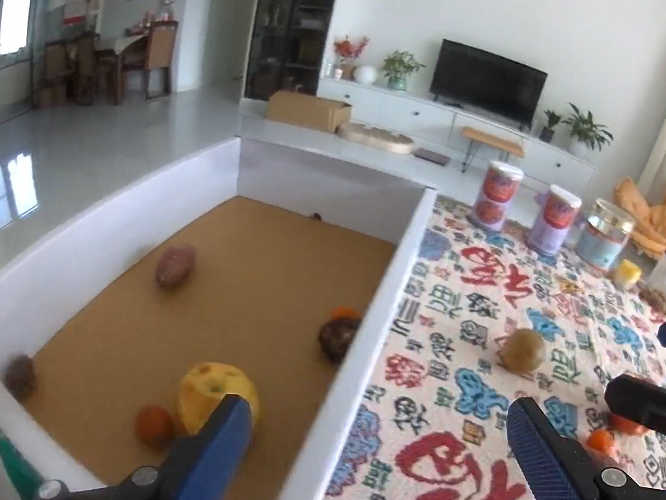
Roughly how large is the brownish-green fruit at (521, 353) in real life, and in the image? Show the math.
True size: about 5.1 cm
Opposite edges: (508, 371), (537, 332)
Size in the image = sqrt((537 - 508)^2 + (371 - 332)^2) = 49 px
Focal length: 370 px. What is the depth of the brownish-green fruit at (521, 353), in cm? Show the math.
Depth = focal length * true size / size in the image = 370 * 5.1 / 49 = 38.5 cm
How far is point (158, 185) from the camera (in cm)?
36.1
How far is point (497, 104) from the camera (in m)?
2.56
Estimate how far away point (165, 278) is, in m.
0.33
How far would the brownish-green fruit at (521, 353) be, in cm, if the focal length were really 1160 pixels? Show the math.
Depth = focal length * true size / size in the image = 1160 * 5.1 / 49 = 120.7 cm
